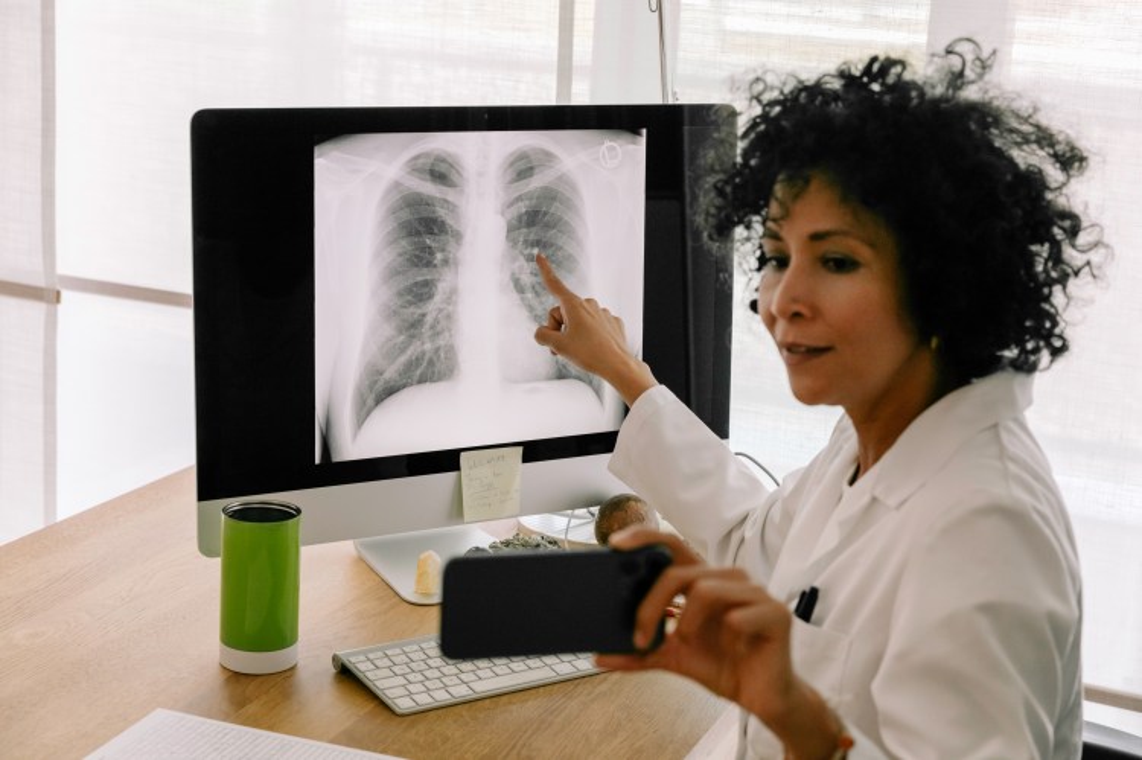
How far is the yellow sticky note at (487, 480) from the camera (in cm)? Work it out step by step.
Opposite edges: (490, 448), (490, 520)
Real size ≈ 8.1 cm
Apparent size = 520 − 448 = 72 px
Focal length ≈ 1380 px
Depth = focal length × real size ÷ apparent size = 1380 × 8.1 ÷ 72 = 155.2 cm
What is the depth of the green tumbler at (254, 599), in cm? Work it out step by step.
Opposite edges: (261, 500), (258, 675)
Real size ≈ 16.6 cm
Apparent size = √((261 − 258)² + (675 − 500)²) = 175 px
Depth = focal length × real size ÷ apparent size = 1380 × 16.6 ÷ 175 = 130.9 cm
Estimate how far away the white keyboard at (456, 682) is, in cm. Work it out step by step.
Opposite edges: (332, 657), (598, 672)
Real size ≈ 25.6 cm
Apparent size = √((598 − 332)² + (672 − 657)²) = 266 px
Depth = focal length × real size ÷ apparent size = 1380 × 25.6 ÷ 266 = 132.8 cm
